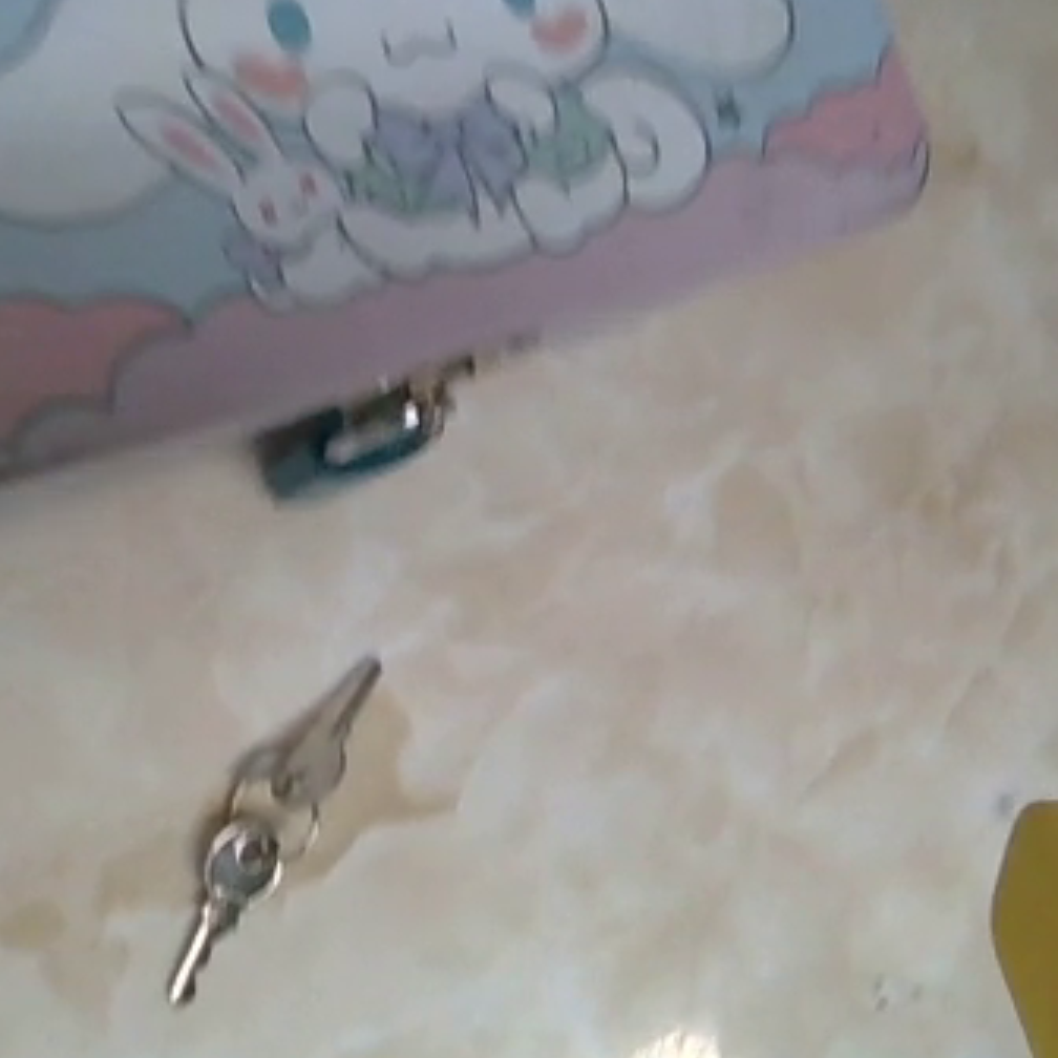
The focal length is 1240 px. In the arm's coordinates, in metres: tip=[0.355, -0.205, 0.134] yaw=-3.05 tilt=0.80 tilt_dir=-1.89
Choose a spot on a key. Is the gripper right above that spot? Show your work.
Key: pixel (247, 864)
Spot straight below the gripper: (98, 788)
Gap right in the image ~ 0.025 m
Gap up in the image ~ -0.012 m
Image right, in the arm's axes = (cos(yaw), sin(yaw)) = (cos(-3.05), sin(-3.05)) = (-0.996, -0.091)
Image up, in the arm's axes = (-sin(yaw), cos(yaw)) = (0.091, -0.996)
Move = gap right * image right + gap up * image up = 0.025 * (-0.996, -0.091) + (-0.012) * (0.091, -0.996) = (-0.026, 0.010) m
Target = tip + move = (0.355, -0.205) + (-0.026, 0.010) = (0.329, -0.195) m
Length of the move = sqrt((-0.026)**2 + 0.010**2) = 0.028 m
Lined up (within 0.02 m)? 0.028 >= 0.02, so no
